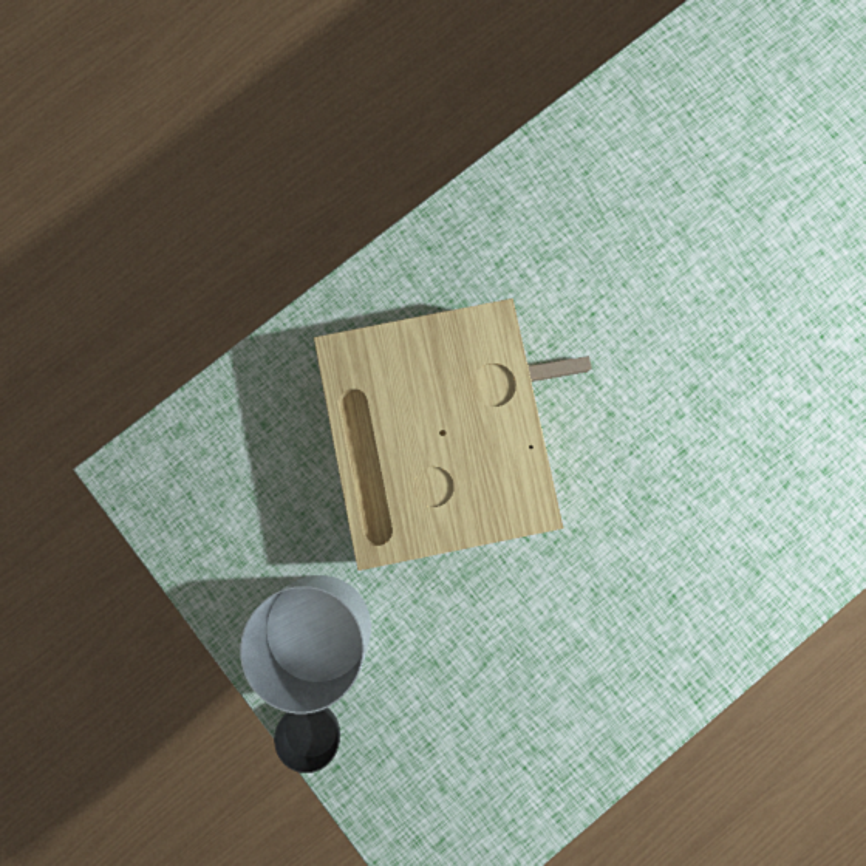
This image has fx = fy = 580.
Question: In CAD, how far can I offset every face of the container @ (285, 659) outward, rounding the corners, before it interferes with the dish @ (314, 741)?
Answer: 1.2 cm

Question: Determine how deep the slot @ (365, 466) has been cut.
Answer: 1.7 cm

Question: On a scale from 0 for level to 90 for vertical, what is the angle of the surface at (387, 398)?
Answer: 0 deg

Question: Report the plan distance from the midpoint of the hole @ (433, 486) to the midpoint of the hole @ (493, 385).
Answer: 10.9 cm

